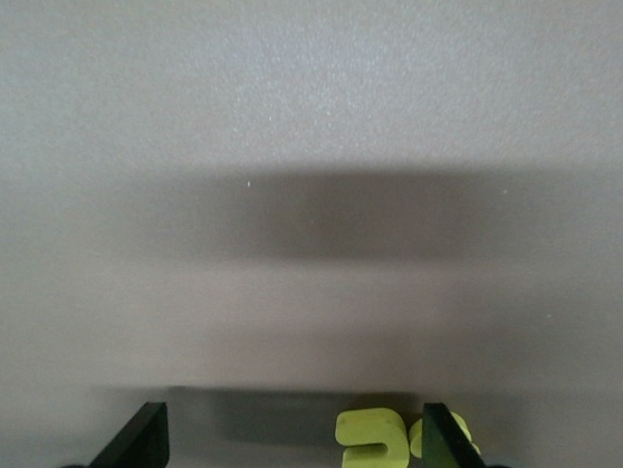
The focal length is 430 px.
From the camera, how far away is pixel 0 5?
5.33 inches

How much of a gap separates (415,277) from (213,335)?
0.233 feet

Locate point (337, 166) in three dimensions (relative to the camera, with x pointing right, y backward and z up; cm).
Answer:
(0.8, -13.3, 2.0)

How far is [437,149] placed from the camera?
0.422 feet

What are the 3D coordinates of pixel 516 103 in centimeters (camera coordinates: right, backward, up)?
(5.9, -12.4, 3.8)

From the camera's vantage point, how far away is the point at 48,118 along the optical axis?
14.1cm

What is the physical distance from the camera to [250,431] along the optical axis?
6.08 inches

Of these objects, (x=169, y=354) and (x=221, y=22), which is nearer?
(x=221, y=22)

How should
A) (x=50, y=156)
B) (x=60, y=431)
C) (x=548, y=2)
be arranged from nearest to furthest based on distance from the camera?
(x=548, y=2) < (x=50, y=156) < (x=60, y=431)

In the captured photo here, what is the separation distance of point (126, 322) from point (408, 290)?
3.84 inches

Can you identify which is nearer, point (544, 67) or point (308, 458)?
point (544, 67)

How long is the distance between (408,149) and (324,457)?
11.1cm

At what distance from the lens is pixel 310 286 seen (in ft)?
0.464

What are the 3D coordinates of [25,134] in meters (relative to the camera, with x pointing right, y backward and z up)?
(-0.093, -0.143, 0.032)

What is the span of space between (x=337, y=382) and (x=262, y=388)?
0.026 metres

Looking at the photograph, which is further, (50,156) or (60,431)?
(60,431)

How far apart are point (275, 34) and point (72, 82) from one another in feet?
0.216

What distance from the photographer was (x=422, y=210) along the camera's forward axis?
5.22 inches

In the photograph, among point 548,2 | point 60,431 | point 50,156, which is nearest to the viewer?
point 548,2

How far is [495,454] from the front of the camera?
0.146 metres

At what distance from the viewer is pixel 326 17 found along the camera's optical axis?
12.5 cm

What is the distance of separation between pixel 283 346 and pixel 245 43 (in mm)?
97

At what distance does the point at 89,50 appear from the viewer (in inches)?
5.32
